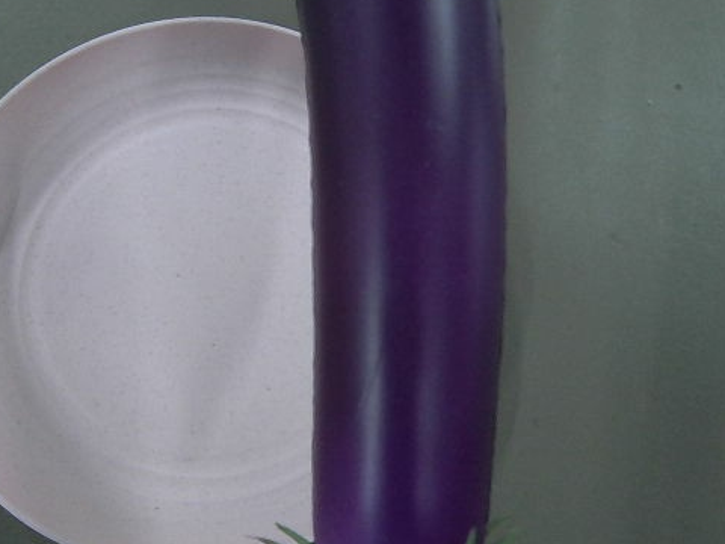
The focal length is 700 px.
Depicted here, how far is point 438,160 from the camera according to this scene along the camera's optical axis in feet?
0.324

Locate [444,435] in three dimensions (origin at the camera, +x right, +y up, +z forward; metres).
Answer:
(0.012, -0.024, 0.106)

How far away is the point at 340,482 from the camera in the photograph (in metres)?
0.111

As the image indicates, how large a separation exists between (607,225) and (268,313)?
0.528ft

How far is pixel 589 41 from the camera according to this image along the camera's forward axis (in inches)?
13.77

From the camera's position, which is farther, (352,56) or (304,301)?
(304,301)

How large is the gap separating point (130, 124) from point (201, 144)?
33 mm

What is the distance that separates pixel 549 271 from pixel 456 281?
230 millimetres

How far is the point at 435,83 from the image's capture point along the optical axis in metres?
0.097

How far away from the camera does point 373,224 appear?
0.101 meters

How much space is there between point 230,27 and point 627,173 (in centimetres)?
19.7

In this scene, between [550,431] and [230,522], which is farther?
[550,431]

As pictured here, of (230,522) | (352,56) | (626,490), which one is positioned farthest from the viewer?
(626,490)

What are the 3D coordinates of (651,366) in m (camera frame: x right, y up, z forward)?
(0.127, -0.041, 0.314)

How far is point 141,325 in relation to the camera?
11.86 inches

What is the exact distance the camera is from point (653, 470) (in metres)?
0.304

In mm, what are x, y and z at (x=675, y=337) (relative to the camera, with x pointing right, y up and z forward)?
(139, -29, 317)

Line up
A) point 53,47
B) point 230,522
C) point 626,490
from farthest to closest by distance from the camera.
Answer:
point 53,47, point 626,490, point 230,522

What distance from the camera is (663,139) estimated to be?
339 mm

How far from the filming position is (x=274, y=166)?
32.1cm

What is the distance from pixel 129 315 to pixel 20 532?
3.80 inches

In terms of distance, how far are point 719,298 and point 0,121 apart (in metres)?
0.326
